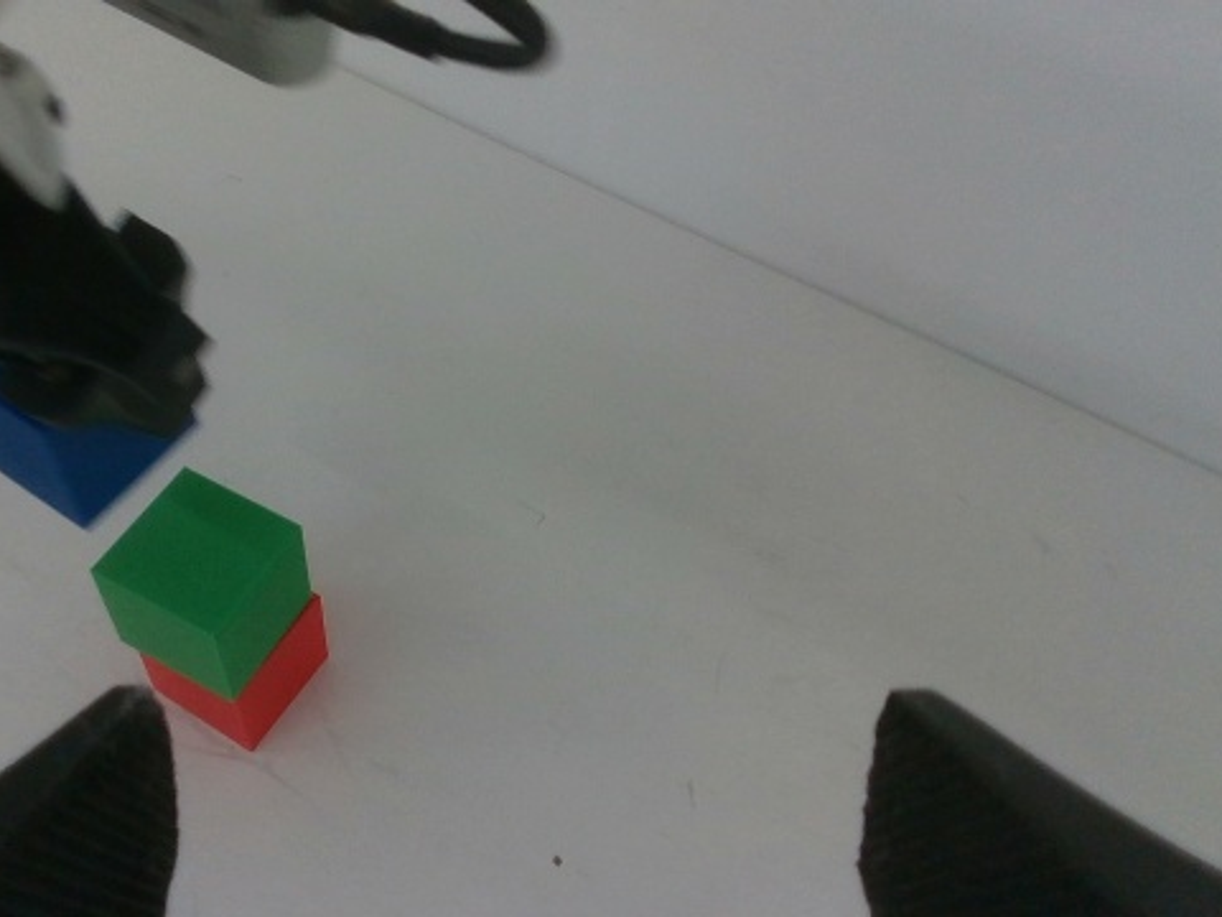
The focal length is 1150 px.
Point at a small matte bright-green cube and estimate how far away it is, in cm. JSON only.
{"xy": [202, 571], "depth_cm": 38.7}
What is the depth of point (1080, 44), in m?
0.463
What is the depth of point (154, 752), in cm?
11.0
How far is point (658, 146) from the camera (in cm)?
61.7
